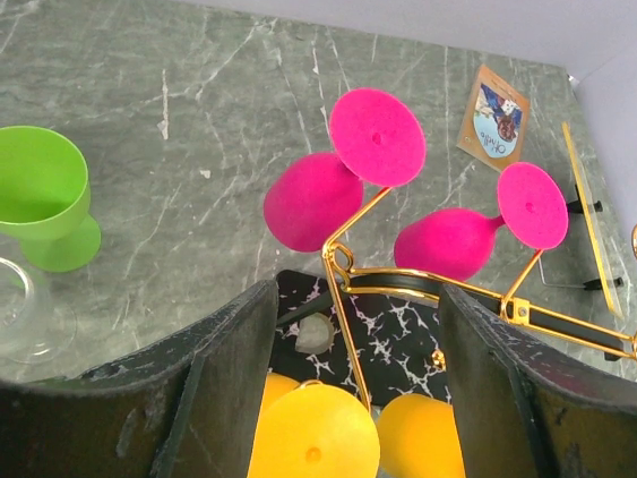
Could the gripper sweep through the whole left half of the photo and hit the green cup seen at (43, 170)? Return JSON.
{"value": "yes"}
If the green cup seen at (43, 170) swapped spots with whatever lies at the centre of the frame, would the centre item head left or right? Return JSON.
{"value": "left"}
